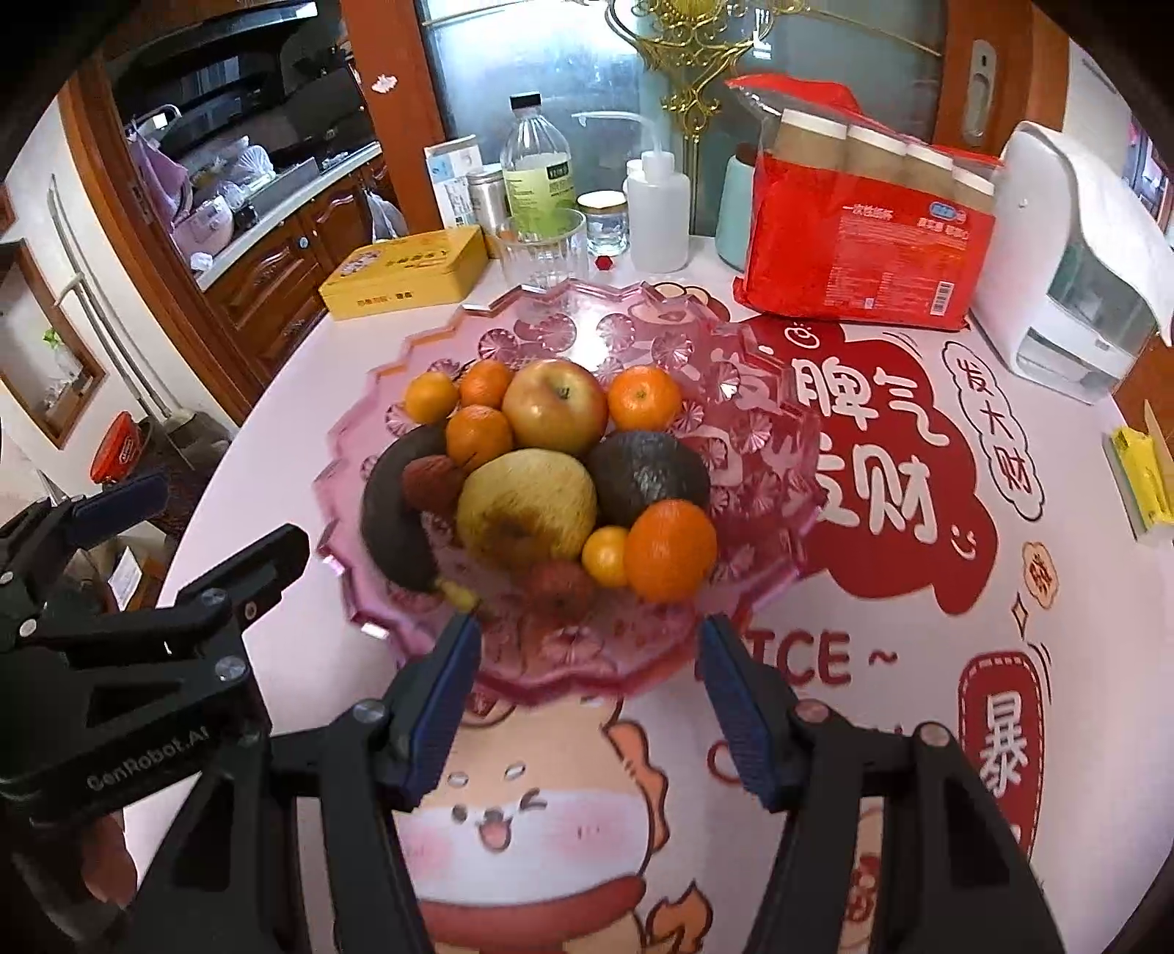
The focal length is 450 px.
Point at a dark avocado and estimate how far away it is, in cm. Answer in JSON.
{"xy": [637, 468], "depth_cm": 22.2}
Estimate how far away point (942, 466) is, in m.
0.271
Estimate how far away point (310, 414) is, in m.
0.360
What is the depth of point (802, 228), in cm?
28.7
